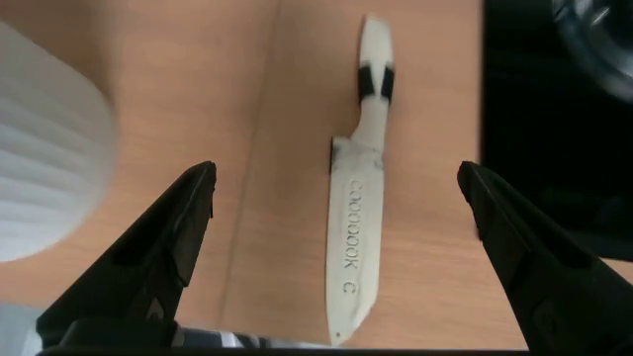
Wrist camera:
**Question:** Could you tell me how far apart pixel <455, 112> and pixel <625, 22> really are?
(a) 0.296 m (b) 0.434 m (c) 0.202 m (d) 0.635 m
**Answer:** c

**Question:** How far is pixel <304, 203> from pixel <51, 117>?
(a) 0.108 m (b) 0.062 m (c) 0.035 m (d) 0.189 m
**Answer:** d

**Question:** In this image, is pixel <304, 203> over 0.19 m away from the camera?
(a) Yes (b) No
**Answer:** a

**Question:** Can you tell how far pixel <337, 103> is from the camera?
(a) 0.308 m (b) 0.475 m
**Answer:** a

